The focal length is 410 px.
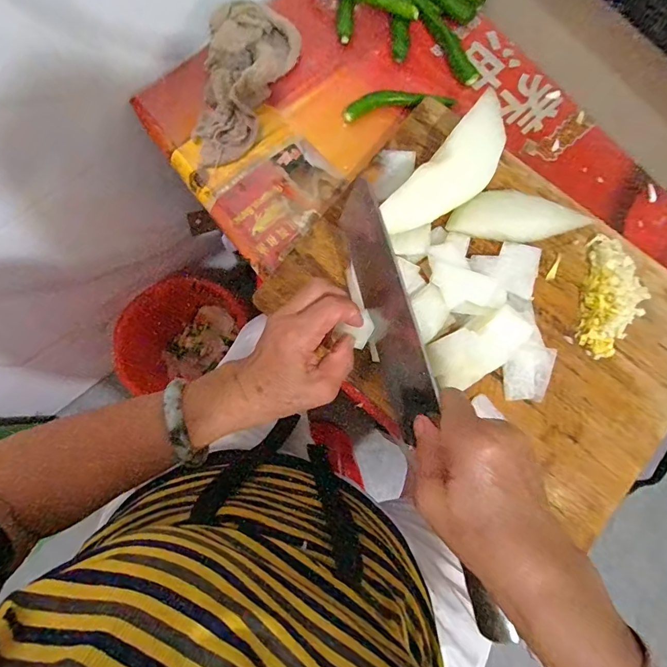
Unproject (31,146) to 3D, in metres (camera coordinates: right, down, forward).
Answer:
(-0.335, -0.207, 0.447)

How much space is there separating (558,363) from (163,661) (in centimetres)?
38.7

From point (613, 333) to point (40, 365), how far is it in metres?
0.957

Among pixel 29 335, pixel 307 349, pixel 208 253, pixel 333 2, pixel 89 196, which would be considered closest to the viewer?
pixel 307 349

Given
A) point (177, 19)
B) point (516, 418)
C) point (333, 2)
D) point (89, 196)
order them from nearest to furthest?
point (516, 418), point (177, 19), point (333, 2), point (89, 196)

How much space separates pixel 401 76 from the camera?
46.4 centimetres

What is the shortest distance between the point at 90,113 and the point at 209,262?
1.564 feet

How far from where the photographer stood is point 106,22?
15.91 inches

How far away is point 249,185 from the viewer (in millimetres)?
450

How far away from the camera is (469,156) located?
0.389m

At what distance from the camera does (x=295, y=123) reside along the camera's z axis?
0.464 metres

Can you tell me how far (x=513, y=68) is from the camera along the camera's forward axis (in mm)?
474

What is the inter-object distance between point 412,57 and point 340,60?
82 mm

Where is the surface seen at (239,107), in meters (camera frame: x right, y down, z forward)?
(-0.102, -0.244, 0.437)

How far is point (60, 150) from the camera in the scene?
470 millimetres

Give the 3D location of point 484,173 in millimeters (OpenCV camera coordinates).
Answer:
(145, -154, 396)

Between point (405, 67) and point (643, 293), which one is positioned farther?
point (405, 67)

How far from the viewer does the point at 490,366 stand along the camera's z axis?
0.377m

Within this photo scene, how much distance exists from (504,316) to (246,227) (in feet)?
0.916

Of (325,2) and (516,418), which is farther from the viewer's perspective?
(325,2)

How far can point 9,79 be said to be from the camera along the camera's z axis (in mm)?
387

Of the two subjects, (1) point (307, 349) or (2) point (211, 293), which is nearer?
(1) point (307, 349)

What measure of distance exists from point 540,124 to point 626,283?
0.675ft
